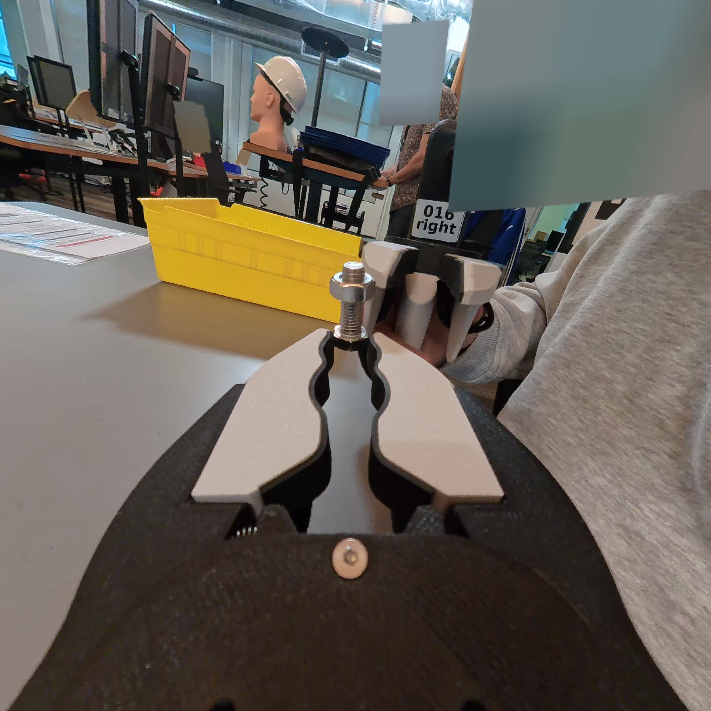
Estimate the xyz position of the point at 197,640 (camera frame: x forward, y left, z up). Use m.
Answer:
(0.042, 0.022, -0.040)

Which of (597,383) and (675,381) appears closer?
(675,381)

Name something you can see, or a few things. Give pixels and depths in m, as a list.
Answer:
- grey table (115, 384): 0.236 m
- printed sheet (57, 234): 0.486 m
- yellow bin (246, 257): 0.393 m
- steel bolt (351, 315): 0.124 m
- hex nut (352, 289): 0.115 m

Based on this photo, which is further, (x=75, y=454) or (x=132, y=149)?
(x=132, y=149)

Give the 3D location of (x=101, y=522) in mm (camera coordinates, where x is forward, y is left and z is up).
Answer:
(153, 130, -86)

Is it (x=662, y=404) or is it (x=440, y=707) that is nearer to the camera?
(x=440, y=707)

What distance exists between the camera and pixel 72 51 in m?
4.90

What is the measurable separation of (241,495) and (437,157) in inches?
9.71

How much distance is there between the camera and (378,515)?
192mm

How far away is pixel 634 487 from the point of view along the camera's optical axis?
177 millimetres

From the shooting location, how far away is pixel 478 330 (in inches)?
8.68

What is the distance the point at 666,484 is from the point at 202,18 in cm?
771.1

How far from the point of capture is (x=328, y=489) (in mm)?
201

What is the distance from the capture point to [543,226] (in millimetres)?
4702

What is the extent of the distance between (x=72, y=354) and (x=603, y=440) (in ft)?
1.36

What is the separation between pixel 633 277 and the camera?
210mm

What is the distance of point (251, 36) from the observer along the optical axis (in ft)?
16.23

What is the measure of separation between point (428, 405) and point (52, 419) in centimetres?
24.8
